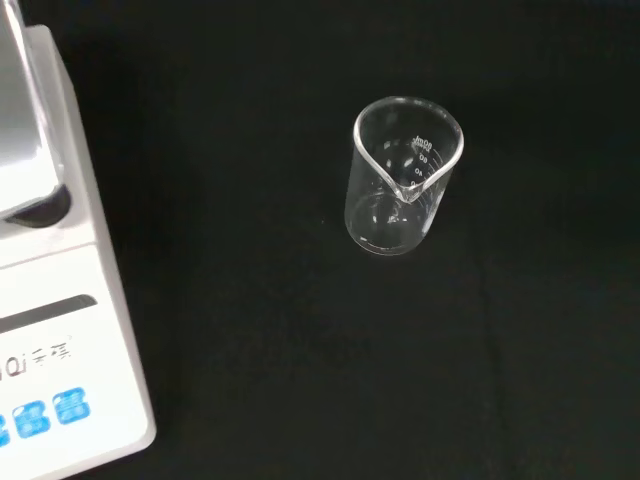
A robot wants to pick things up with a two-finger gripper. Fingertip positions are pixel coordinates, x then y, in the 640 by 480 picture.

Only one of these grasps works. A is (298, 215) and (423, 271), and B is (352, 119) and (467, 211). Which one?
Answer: B

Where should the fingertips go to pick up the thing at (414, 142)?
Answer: [[329, 150], [469, 186]]

